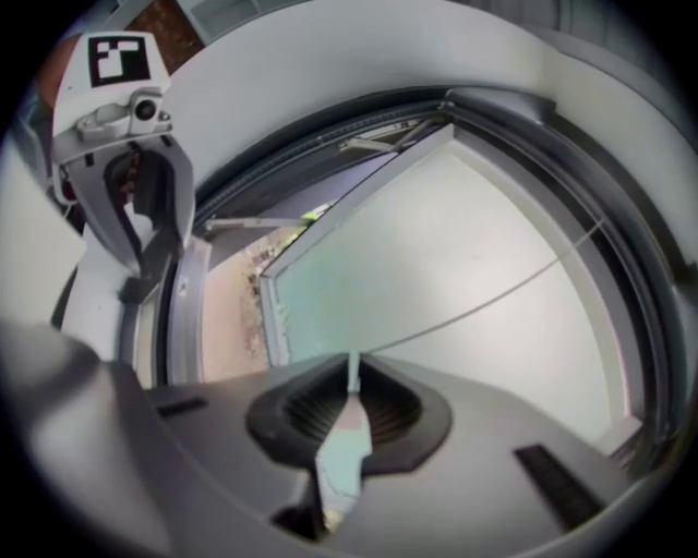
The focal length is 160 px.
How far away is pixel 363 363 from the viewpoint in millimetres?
102

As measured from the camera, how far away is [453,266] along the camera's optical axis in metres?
0.28

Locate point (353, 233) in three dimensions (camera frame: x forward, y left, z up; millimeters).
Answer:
(432, -2, 112)

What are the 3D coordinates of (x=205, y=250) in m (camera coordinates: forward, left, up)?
(0.393, 0.444, 0.076)

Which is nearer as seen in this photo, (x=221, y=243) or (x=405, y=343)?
(x=405, y=343)

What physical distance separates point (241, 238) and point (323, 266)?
309 millimetres

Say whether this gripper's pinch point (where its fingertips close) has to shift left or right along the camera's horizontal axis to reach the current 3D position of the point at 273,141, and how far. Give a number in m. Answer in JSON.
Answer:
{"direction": "left", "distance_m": 0.164}

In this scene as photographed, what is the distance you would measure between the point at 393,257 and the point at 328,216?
0.23 m

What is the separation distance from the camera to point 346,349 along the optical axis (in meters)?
0.36

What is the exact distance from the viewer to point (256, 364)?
1.26m

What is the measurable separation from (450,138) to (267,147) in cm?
45.6

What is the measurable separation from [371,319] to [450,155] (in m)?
0.46

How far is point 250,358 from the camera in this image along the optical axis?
4.104ft

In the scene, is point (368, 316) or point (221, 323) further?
point (221, 323)

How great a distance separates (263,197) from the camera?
361 mm

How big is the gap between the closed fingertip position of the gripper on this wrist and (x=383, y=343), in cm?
24.2

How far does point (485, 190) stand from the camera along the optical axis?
0.27m

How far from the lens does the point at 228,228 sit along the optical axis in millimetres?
395

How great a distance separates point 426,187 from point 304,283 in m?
0.43

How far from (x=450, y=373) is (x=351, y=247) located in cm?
35.5

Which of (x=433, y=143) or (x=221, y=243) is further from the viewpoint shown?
(x=221, y=243)

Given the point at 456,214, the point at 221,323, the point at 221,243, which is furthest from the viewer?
the point at 221,323

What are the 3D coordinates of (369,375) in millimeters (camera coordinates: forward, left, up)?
(97, -10, -65)

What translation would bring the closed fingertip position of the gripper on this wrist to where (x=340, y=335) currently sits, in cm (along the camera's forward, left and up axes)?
(27.2, 2.3, -9.0)

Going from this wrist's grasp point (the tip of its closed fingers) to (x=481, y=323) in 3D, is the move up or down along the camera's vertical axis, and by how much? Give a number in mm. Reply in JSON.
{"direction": "down", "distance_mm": 30}

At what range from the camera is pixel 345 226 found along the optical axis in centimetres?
45.6

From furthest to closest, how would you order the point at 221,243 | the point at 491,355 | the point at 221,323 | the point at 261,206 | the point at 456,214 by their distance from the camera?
the point at 221,323 → the point at 221,243 → the point at 261,206 → the point at 456,214 → the point at 491,355
